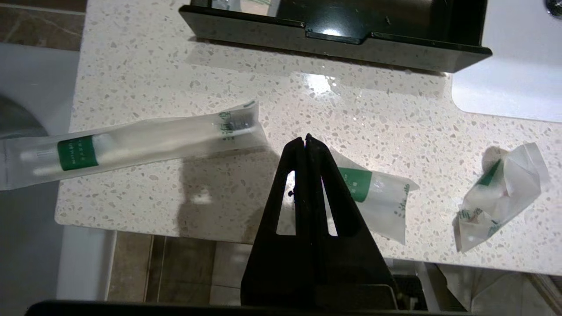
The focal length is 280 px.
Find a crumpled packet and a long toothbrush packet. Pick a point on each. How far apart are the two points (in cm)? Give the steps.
Crumpled packet: pixel (500, 193), depth ≈ 21.7 cm
Long toothbrush packet: pixel (132, 147), depth ≈ 21.9 cm
Offset across the image ≈ 28.8 cm
Depth offset = 21.9 − 21.7 = 0.2 cm
Total distance = √(offset across the image² + depth offset²) = √(28.8² + 0.2²) = 28.8 cm
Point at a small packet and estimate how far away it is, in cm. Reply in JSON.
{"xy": [377, 193], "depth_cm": 19.4}
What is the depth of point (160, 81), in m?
0.23
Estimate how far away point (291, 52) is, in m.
0.24
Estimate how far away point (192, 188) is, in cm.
23.1
